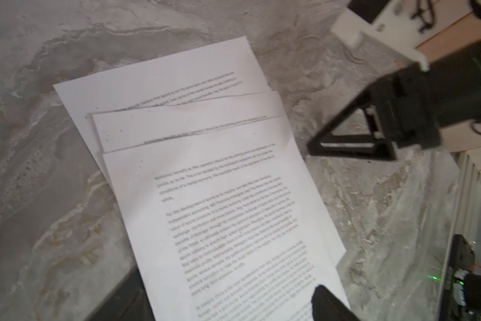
gripper approach offset of the files at pixel <211, 201> (meters): 0.114
the files at pixel <211, 201> sideways correction (meters): 0.015 left
